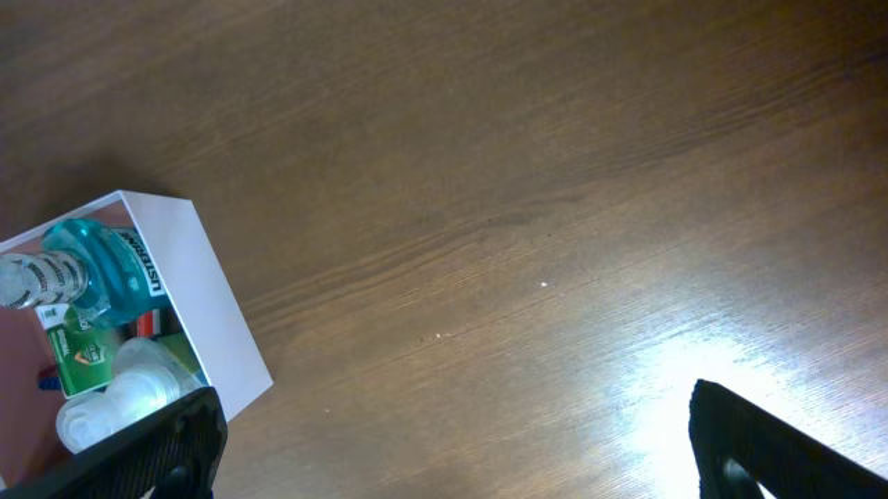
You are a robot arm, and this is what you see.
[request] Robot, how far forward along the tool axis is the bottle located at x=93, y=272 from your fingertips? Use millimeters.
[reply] 181
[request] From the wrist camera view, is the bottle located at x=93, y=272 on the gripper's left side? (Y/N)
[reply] Y
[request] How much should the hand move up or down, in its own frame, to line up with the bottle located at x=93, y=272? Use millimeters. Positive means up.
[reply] -62
